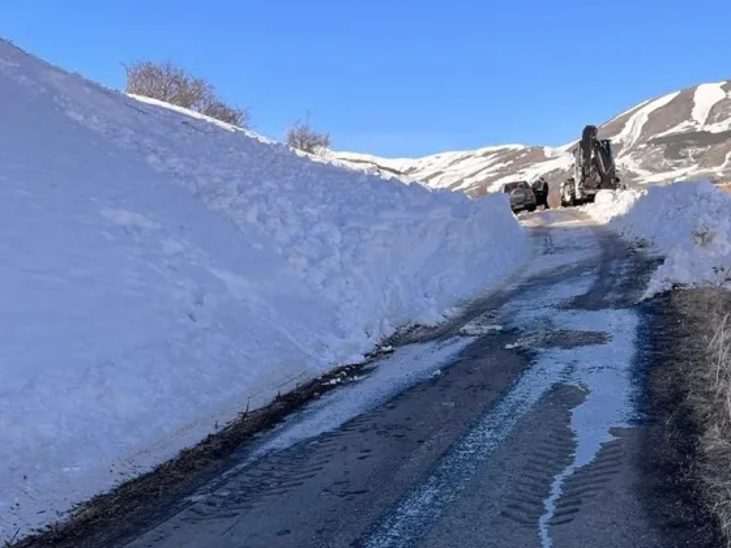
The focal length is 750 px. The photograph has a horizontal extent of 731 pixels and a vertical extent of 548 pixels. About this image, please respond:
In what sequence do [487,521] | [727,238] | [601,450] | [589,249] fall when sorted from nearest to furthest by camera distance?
[487,521], [601,450], [727,238], [589,249]

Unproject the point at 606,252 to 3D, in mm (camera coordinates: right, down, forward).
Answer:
(5208, -466, 15967)

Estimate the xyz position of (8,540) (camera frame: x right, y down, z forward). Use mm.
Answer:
(-2195, 1643, 4674)

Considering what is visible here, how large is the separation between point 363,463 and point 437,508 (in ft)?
3.11

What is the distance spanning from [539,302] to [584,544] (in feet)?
24.3

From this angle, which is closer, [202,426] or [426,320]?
[202,426]

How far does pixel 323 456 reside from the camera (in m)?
5.64

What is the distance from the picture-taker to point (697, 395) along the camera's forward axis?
6.08m

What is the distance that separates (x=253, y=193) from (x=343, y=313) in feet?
13.3

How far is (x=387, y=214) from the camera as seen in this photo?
47.8 ft

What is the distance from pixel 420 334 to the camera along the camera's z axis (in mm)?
9762

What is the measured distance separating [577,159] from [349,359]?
28.1 m

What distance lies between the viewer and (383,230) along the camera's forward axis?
13.2 meters

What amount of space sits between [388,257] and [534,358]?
15.7 feet

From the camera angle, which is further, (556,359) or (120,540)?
(556,359)

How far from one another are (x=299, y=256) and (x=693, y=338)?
570cm

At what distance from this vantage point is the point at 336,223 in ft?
43.8

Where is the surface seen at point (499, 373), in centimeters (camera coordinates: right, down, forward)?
(134, 100, 744)

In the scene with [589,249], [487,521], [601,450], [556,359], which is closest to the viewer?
[487,521]

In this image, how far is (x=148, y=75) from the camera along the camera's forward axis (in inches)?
1480

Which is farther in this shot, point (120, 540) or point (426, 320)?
point (426, 320)

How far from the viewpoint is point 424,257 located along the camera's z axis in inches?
528

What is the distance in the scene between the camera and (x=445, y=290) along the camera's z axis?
12289 millimetres
